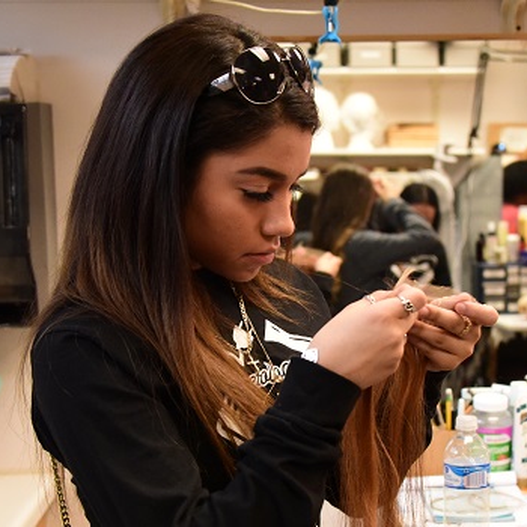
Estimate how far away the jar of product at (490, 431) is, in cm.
194.4
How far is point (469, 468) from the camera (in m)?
1.73
